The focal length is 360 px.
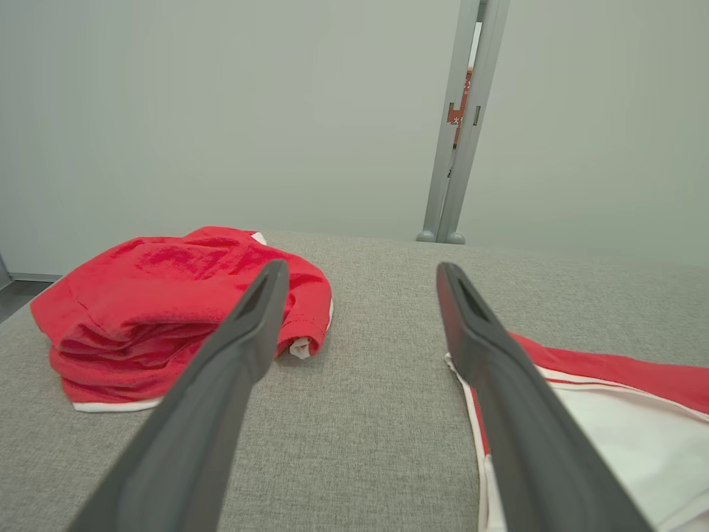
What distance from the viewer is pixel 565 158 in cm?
69.7

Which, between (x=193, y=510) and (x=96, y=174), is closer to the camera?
(x=193, y=510)

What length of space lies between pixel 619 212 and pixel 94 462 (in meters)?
0.926

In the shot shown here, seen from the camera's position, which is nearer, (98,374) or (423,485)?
(423,485)

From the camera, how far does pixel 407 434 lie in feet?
0.720

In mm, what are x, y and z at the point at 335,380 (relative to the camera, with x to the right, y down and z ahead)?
(-13, 78, 248)

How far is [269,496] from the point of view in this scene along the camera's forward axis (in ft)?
0.613

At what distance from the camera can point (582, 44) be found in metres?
0.596

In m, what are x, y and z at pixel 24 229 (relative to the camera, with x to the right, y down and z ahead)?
(-0.735, -0.081, 0.765)

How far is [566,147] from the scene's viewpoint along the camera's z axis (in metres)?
0.685

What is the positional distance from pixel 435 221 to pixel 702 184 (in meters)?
0.556

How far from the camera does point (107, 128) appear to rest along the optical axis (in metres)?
0.664

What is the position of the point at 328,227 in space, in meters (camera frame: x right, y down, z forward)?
(-0.056, -0.084, 0.772)

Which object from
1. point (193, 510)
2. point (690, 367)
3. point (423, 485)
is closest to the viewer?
point (193, 510)

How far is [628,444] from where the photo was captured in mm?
204

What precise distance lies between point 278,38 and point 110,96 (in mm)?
331

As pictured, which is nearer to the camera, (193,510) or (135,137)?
(193,510)

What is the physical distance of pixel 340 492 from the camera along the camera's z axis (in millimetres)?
190

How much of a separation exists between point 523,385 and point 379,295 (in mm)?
266

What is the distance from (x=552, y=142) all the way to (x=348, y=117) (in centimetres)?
39.4

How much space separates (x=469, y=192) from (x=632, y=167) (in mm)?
325

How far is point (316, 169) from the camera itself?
712 millimetres

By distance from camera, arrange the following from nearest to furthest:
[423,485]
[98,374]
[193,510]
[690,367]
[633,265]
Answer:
1. [193,510]
2. [423,485]
3. [98,374]
4. [690,367]
5. [633,265]
